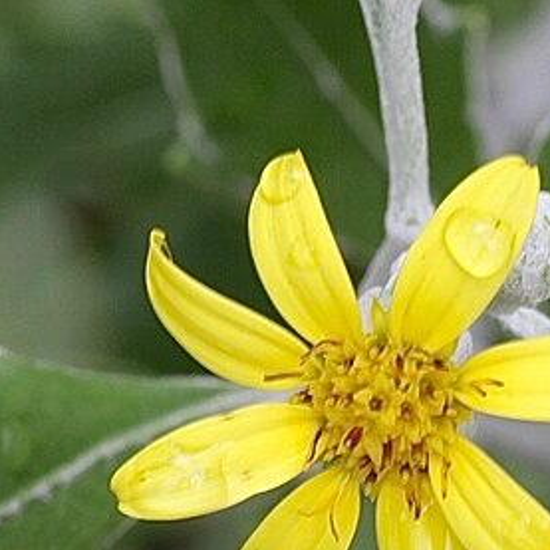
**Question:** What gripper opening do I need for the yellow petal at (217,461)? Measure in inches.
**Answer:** 0.2 inches

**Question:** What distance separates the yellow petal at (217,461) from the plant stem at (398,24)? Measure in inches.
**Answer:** 1.1 inches

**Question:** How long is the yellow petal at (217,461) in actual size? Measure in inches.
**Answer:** 0.5 inches

